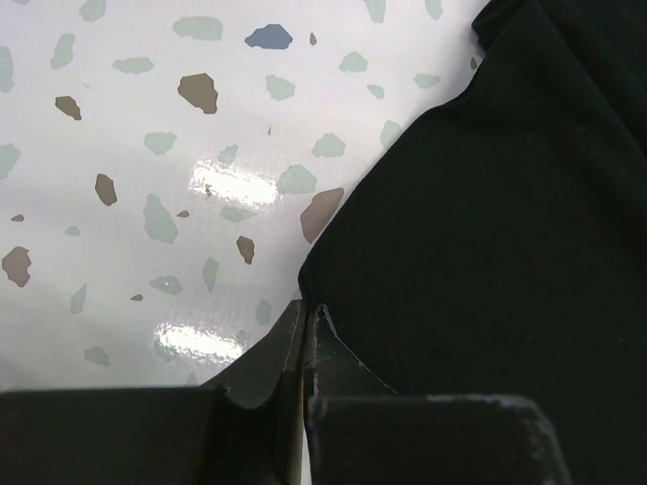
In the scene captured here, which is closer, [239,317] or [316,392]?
[316,392]

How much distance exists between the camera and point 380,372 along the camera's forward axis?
0.588 ft

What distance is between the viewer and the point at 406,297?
17.8 cm

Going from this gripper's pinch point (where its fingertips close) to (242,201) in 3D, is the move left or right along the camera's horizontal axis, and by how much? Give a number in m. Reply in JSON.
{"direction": "left", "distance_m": 0.030}

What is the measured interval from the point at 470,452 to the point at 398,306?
0.150 metres

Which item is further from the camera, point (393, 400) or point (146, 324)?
point (146, 324)

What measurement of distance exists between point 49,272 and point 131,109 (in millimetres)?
79

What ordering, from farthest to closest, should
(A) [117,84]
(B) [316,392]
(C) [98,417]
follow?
(A) [117,84]
(B) [316,392]
(C) [98,417]

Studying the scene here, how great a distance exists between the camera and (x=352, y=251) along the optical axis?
0.176 meters

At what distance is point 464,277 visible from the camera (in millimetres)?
179

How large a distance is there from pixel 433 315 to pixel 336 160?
83 millimetres

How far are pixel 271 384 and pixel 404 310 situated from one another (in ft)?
0.372

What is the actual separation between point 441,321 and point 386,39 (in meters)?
0.128

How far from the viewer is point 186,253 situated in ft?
0.563

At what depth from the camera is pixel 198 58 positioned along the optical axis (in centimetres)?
16.9

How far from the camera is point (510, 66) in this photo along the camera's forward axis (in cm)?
16.8

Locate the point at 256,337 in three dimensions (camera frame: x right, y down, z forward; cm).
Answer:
(-3.3, 4.1, 17.5)

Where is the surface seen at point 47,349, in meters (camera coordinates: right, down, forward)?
(-0.124, 0.045, 0.170)

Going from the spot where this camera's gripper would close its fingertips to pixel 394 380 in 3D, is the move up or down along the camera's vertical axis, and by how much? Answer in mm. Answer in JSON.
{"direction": "down", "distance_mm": 37}

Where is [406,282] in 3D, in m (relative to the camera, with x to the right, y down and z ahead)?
(0.035, 0.017, 0.178)

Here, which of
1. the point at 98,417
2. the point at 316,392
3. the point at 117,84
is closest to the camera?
the point at 98,417

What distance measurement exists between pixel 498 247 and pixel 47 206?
0.655 feet

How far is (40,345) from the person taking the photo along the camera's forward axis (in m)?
0.170

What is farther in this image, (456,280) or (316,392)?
(456,280)

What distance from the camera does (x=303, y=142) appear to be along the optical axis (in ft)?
0.565

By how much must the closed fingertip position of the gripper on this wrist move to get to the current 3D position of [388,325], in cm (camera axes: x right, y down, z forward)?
(3.5, 1.2, 3.0)

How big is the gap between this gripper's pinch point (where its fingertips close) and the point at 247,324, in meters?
0.040
